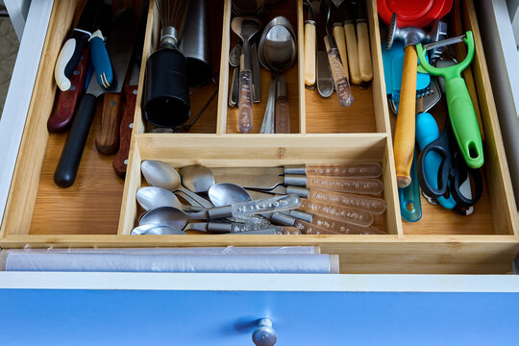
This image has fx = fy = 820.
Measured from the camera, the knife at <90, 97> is 104.4 cm away.
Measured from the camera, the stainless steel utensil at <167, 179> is 99.8 cm away.
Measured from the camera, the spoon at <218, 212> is 96.4 cm away.
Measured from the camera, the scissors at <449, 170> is 95.6 cm away.
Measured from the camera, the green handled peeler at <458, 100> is 98.3 cm away.
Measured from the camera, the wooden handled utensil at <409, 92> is 99.6 cm away.
